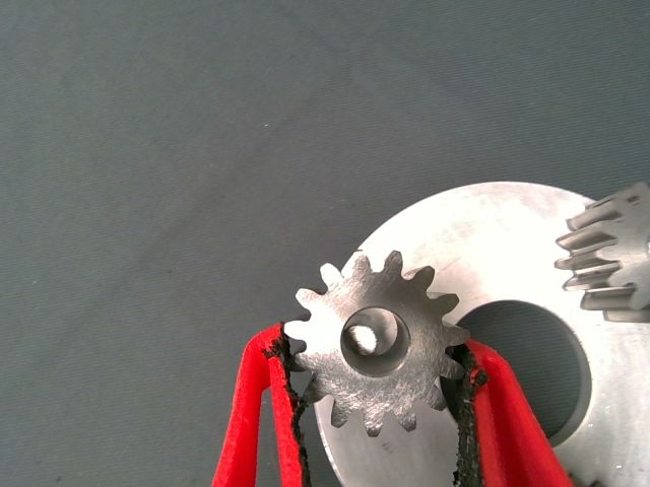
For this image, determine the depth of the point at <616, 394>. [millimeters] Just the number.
129

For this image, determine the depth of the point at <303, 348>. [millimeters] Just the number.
88

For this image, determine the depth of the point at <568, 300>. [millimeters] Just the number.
135

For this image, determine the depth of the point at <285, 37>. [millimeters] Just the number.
167

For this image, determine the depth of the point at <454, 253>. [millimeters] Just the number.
140

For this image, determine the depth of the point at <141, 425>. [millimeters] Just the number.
145

